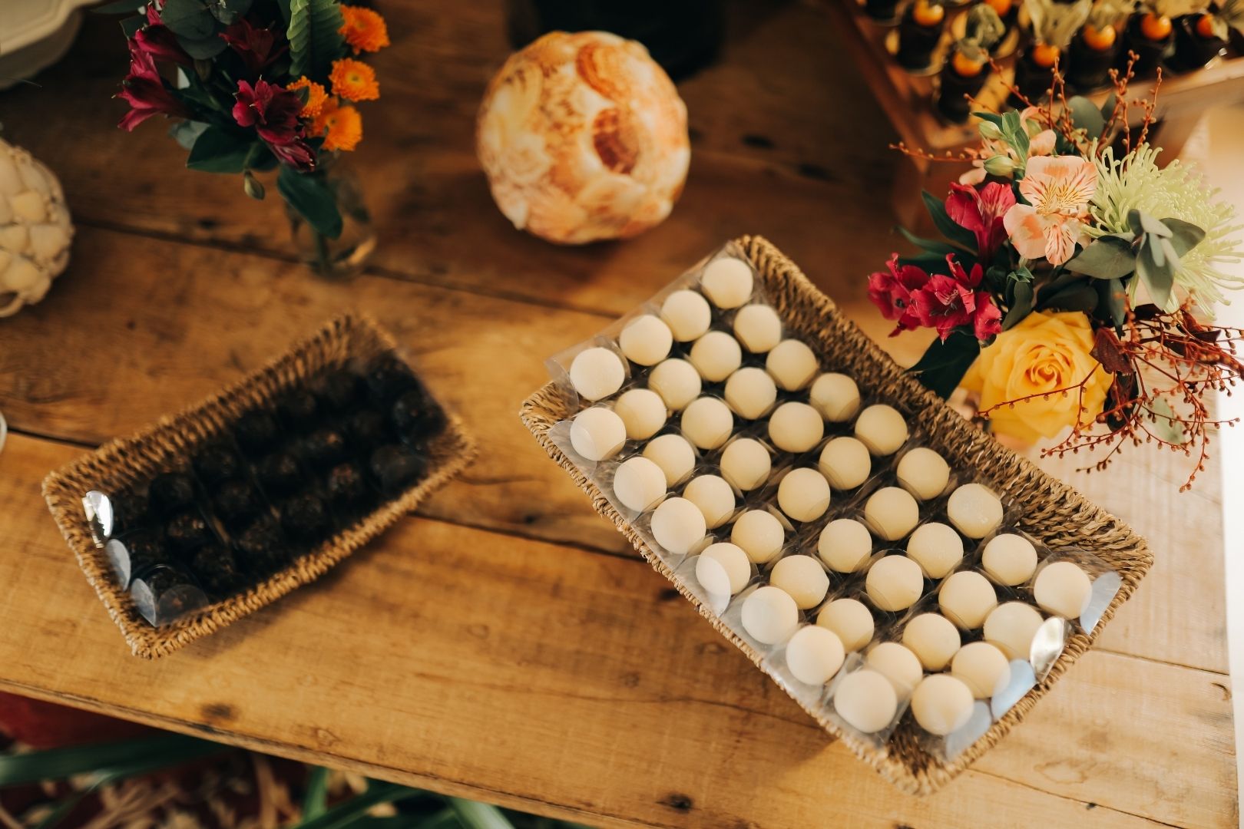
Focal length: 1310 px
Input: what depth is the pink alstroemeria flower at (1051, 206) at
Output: ~59.5 cm
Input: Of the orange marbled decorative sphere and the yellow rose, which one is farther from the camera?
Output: the orange marbled decorative sphere
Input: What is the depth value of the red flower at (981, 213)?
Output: ~63.2 cm
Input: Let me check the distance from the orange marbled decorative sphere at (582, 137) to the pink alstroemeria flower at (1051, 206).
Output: ~27.9 cm
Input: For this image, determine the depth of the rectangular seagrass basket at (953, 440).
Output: ~67.2 cm
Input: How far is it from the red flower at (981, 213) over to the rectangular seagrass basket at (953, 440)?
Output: ~11.8 cm
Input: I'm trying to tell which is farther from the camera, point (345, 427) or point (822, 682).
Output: point (345, 427)
